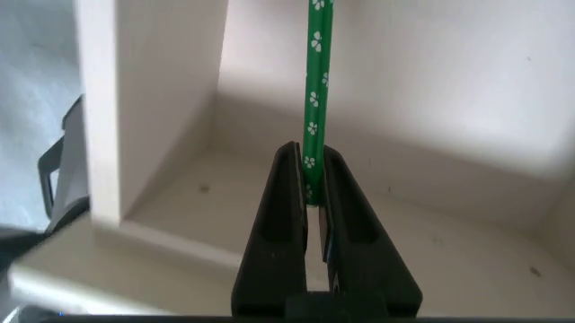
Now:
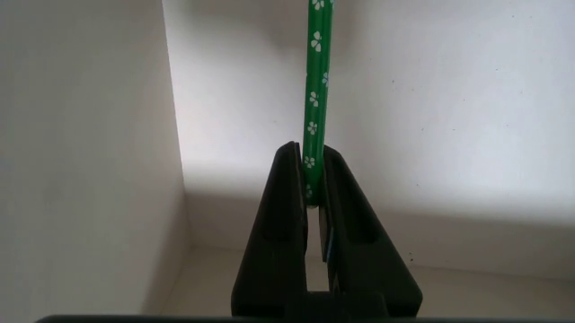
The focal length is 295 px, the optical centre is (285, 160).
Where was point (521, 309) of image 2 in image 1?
[470, 234]
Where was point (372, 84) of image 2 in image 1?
[371, 17]
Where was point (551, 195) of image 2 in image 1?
[502, 136]
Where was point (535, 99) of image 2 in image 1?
[491, 46]
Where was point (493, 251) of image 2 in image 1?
[454, 188]
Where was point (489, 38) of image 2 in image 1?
out of view
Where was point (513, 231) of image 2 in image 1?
[471, 170]
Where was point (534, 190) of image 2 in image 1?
[488, 130]
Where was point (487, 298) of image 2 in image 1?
[444, 223]
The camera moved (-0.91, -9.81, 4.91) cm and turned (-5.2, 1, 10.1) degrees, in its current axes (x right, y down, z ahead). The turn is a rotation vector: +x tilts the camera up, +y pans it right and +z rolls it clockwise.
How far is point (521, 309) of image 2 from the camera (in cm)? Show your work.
Same point in image 1: (470, 234)
Lens distortion: small
Without the rotation = (470, 234) rotated by (5.2, -1, -10.1) degrees = (468, 174)
Parallax in y = 174 − 309 = -135 px
Pixels from centre = 174 − 160 = 14 px
Depth = (focal length × move down − pixels from centre × move ahead) / parallax = (295 × (-9.81) − 14 × 4.91) / (-135) = (-2893.95 − 68.74) / (-135) = -2962.69 / (-135) = 21.9 cm
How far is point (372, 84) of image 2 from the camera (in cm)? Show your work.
Same point in image 1: (371, 17)
Lens distortion: small
Without the rotation = (371, 17) rotated by (5.2, -1, -10.1) degrees = (340, -30)
Parallax in y = -30 − 84 = -114 px
Pixels from centre = -30 − 160 = -190 px
Depth = (focal length × move down − pixels from centre × move ahead) / parallax = (295 × (-9.81) − (-190) × 4.91) / (-114) = (-2893.95 − (-932.9)) / (-114) = -1961.05 / (-114) = 17.2 cm
